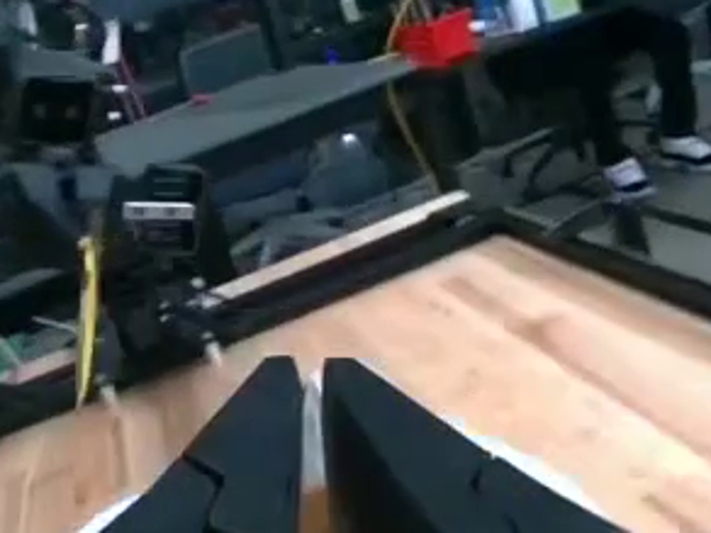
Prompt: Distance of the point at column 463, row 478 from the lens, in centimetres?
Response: 7.1 centimetres

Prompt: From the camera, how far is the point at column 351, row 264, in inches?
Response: 32.8 inches

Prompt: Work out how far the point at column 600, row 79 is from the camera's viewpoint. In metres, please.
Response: 3.190 metres

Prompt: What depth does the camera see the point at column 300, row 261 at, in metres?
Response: 0.933 metres

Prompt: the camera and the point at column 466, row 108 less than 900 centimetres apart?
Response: yes

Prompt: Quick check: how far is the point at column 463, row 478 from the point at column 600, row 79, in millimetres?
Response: 3336 millimetres

